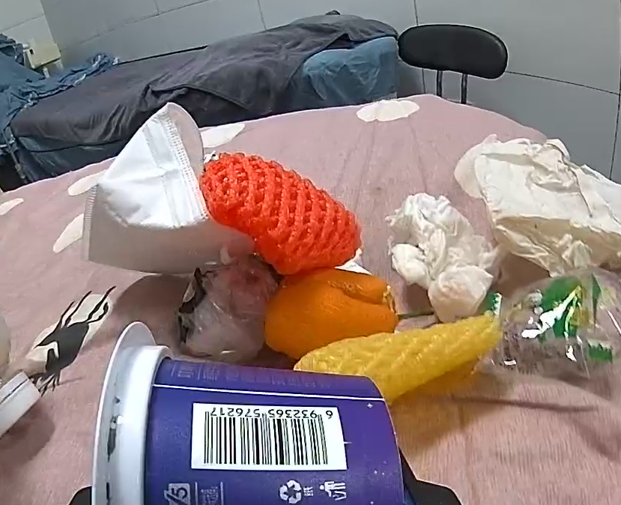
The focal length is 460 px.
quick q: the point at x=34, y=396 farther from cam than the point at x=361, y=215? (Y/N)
N

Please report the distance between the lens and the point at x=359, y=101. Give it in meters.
1.045 m

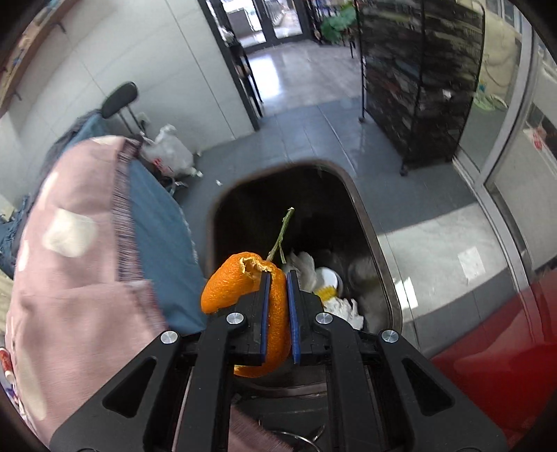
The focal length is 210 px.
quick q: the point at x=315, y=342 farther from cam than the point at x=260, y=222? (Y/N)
N

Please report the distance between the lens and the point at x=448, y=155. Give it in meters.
0.782 m

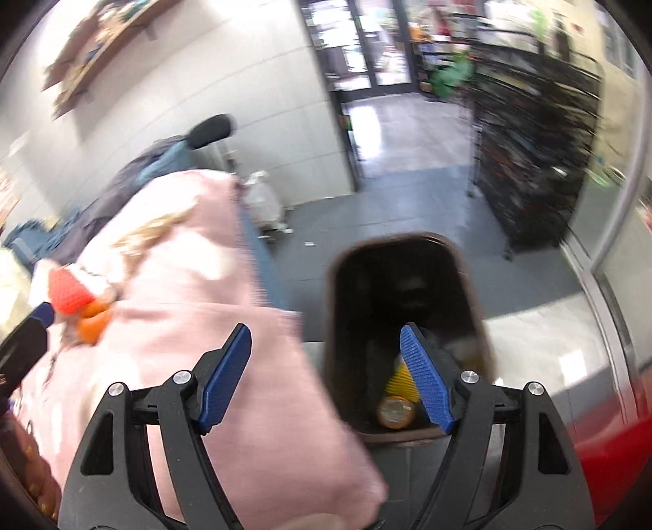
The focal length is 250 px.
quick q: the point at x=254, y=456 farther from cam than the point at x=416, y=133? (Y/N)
N

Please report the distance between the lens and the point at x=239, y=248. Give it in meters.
0.321 m

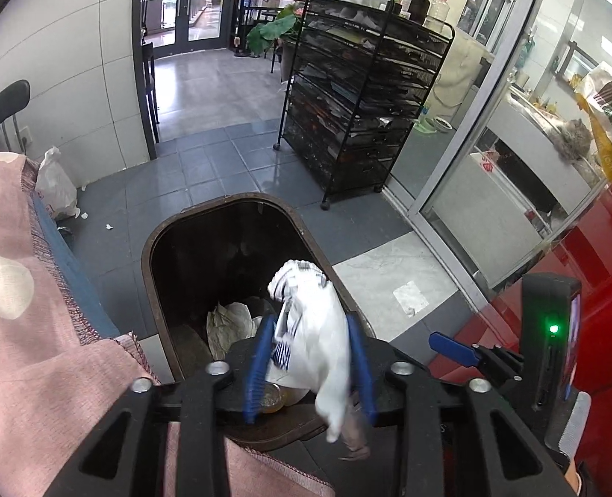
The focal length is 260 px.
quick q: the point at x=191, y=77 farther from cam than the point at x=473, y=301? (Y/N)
Y

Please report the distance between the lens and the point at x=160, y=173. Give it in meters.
1.104 m

